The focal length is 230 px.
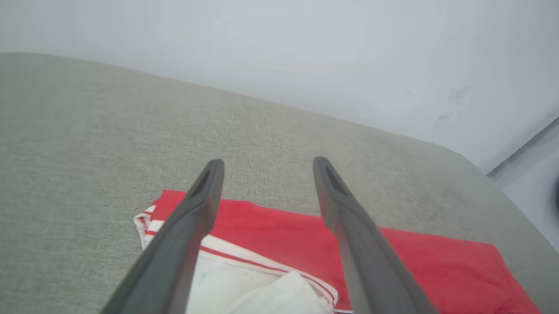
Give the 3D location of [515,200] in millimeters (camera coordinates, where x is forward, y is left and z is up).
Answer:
(963, -1044, -195)

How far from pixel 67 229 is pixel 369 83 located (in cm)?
71.4

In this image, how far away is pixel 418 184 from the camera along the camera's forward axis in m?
0.40

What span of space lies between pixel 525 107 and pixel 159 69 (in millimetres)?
1257

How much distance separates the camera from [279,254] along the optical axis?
21.9cm

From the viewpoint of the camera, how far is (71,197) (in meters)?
0.20

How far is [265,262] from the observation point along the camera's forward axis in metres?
0.21

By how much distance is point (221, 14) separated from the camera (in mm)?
503

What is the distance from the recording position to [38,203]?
0.19 meters

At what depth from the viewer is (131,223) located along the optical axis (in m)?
0.20

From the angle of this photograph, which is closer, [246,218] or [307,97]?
[246,218]

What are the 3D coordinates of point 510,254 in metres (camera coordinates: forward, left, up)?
(0.351, -0.372, -0.158)

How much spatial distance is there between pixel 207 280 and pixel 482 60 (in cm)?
91.2

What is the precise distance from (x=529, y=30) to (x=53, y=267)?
1106 mm

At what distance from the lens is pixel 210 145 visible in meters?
0.30

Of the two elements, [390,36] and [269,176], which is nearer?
[269,176]

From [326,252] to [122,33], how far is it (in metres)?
0.63

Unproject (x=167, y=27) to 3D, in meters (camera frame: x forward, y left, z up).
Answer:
(0.508, 0.260, 0.302)

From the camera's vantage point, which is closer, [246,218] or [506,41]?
[246,218]

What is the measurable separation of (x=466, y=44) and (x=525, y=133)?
24.08 inches

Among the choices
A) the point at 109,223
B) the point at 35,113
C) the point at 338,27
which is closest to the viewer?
the point at 109,223

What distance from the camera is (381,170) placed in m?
0.39

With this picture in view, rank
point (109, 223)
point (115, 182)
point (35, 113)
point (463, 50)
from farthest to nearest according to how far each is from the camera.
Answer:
point (463, 50) > point (35, 113) > point (115, 182) > point (109, 223)
